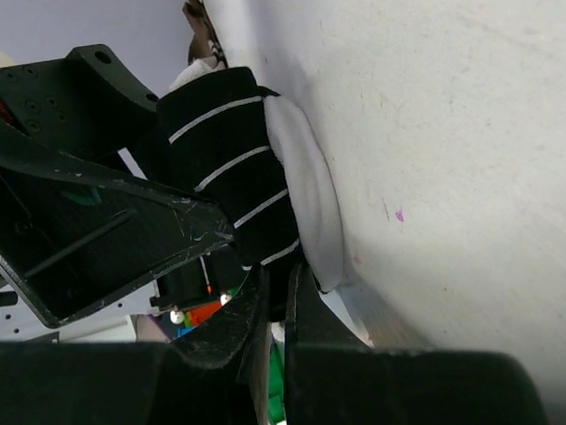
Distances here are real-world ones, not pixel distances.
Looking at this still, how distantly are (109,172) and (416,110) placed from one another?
10.8 centimetres

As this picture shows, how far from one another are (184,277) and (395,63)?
49.5 cm

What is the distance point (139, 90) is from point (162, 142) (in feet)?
0.106

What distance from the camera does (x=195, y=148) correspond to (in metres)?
0.135

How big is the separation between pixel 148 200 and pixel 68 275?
2.06 inches

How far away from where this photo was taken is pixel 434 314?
3.14 inches

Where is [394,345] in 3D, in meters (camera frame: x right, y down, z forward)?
(0.030, 0.036, 0.109)

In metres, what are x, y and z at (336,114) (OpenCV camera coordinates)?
(0.014, -0.026, 0.107)

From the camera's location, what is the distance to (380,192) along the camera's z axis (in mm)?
91

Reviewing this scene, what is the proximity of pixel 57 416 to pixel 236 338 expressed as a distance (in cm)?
4.9

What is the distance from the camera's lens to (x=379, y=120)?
82 mm

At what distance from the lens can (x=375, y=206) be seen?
0.097 m

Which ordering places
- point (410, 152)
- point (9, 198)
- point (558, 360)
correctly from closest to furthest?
point (558, 360) → point (410, 152) → point (9, 198)

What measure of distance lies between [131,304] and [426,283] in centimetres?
49.2

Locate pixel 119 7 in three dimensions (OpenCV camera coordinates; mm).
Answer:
(-244, -306, 623)

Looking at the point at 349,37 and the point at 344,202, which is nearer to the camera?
the point at 349,37

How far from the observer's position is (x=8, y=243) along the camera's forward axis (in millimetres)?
149

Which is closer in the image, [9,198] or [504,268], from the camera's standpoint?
[504,268]

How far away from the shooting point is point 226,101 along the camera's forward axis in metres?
0.135

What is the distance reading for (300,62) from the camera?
127mm

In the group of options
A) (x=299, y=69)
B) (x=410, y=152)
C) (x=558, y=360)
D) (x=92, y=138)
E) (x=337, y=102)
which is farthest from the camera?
(x=92, y=138)

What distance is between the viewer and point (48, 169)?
5.38 inches

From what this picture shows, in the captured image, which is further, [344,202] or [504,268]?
[344,202]
